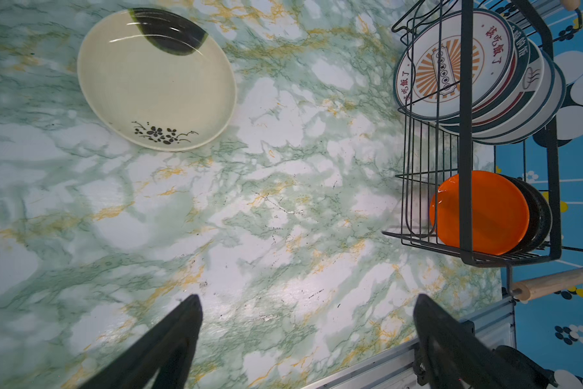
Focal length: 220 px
What's the lateral misalignment of the cream flower-painted plate at (x=155, y=72) relative to the jaws? Tell me briefly.
=> Should be 176 mm left.
Still short of the cream flower-painted plate at (x=155, y=72) after the jaws advance 500 mm straight ahead? Reply YES or NO.
=> NO
vertical gripper-frame offset to the cream flower-painted plate at (x=155, y=72)? Tell me briefly.
=> It's 81 mm up.
